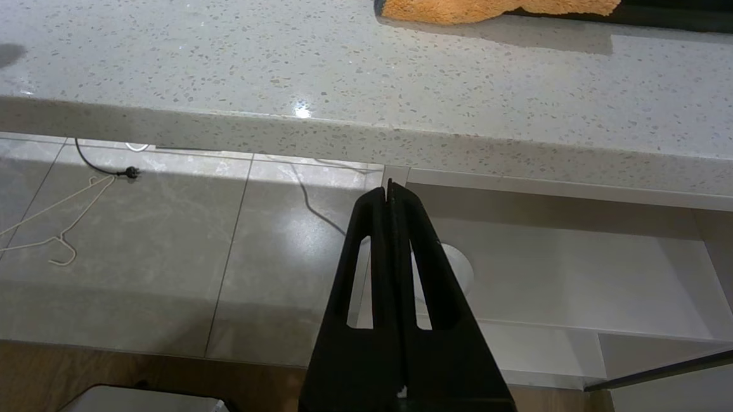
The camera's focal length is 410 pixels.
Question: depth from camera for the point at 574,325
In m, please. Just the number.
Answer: 0.572

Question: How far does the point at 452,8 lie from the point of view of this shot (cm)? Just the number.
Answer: 30.0

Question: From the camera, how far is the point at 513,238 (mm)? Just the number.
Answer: 635

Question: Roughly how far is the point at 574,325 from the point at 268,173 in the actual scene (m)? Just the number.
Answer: 0.984

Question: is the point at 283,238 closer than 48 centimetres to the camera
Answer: No.

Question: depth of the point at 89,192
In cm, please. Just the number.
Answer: 121.5

